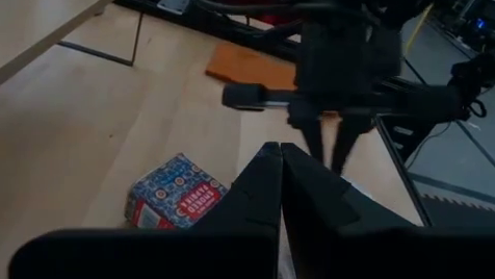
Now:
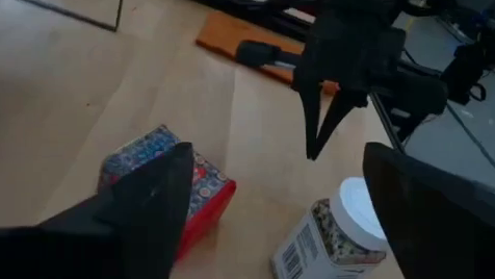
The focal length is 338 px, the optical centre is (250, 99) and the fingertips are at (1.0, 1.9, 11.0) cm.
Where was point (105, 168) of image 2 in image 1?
[132, 194]
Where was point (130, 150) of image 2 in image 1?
[153, 177]
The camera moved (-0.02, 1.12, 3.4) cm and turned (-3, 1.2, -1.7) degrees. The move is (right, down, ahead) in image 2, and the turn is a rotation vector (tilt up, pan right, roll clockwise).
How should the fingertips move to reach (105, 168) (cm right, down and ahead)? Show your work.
Same point in image 1: (132, 194)
Lens distortion: small
With the camera's turn undone = (132, 194) rotated by (3, -1.2, 1.7) degrees = (123, 172)
Parallax in x = 123 − 105 = 18 px
Pixels from centre = 123 − 250 = -127 px
Depth = (focal length × move right − pixels from centre × move ahead) / parallax = (338 × (-0.02) − (-127) × 3.4) / 18 = (-6.76 − (-431.8)) / 18 = 425.04 / 18 = 23.6 cm
Right of the camera = (x − centre x) × depth / focal length = (105 − 250) × 23.6 / 338 = -10.1 cm
Down from the camera = (y − centre y) × depth / focal length = (168 − 99) × 23.6 / 338 = 4.8 cm
From the fingertips = (right, down, depth) − fingertips = (-10.1, 4.8, 23.6) − (1.0, 1.9, 11.0) = (-11.1, 2.9, 12.6) cm
Would the fingertips close on that exact spot? no
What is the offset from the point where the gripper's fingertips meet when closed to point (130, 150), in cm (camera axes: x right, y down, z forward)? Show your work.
Same point in image 1: (153, 177)
Lens distortion: small
With the camera's turn undone = (153, 177) rotated by (3, -1.2, 1.7) degrees = (144, 156)
Parallax in x = 144 − 130 = 14 px
Pixels from centre = 144 − 250 = -106 px
Depth = (focal length × move right − pixels from centre × move ahead) / parallax = (338 × (-0.02) − (-106) × 3.4) / 14 = (-6.76 − (-360.4)) / 14 = 353.64 / 14 = 25.3 cm
Right of the camera = (x − centre x) × depth / focal length = (130 − 250) × 25.3 / 338 = -9.0 cm
Down from the camera = (y − centre y) × depth / focal length = (150 − 99) × 25.3 / 338 = 3.8 cm
From the fingertips = (right, down, depth) − fingertips = (-9.0, 3.8, 25.3) − (1.0, 1.9, 11.0) = (-10.0, 1.9, 14.3) cm
Would the fingertips close on that exact spot? no
